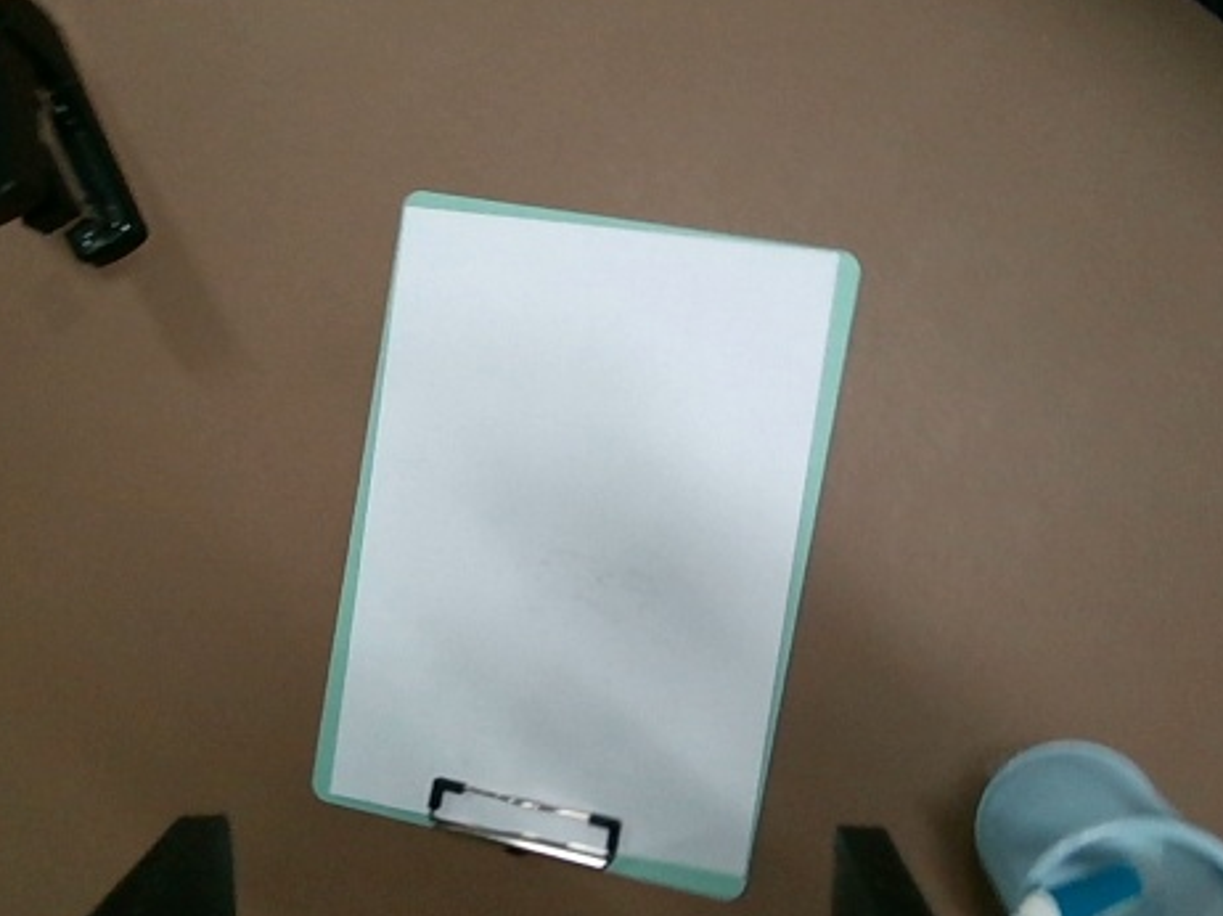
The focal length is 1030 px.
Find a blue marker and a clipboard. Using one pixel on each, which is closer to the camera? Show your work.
Blue marker: at (1054, 909), depth ≈ 35.8 cm
Clipboard: at (607, 393), depth ≈ 48.9 cm
Depths: 35.8 < 48.9
Closer to the camera: blue marker
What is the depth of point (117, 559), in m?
0.536
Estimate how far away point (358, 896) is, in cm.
51.9
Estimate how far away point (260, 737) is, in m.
0.526
